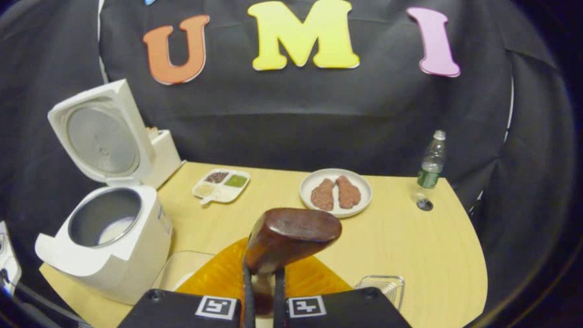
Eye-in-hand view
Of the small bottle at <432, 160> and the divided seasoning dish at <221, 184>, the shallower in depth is the small bottle.
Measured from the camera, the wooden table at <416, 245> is 397 mm away.
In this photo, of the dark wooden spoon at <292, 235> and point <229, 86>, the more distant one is point <229, 86>.
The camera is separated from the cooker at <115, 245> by 226 mm.
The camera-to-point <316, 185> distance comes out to 627 mm.
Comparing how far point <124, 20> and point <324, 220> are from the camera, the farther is point <124, 20>.
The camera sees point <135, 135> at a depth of 307 mm.
